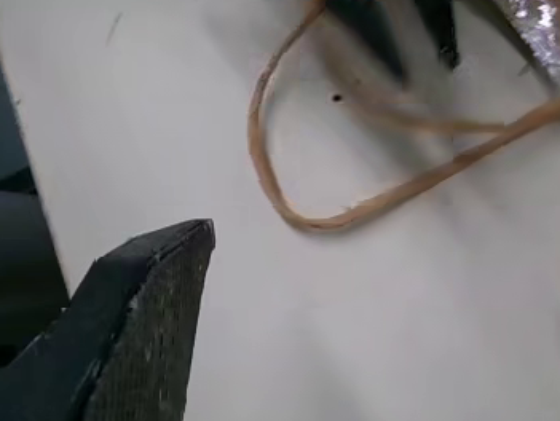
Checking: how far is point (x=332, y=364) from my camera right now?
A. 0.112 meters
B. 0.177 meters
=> B
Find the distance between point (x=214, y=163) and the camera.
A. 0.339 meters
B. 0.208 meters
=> B
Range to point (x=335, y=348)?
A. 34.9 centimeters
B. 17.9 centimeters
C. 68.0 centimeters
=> B
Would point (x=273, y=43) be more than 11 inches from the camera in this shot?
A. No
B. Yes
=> A
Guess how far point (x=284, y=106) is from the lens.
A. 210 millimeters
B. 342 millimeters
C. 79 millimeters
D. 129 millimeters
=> A
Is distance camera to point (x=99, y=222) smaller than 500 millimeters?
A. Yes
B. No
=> A
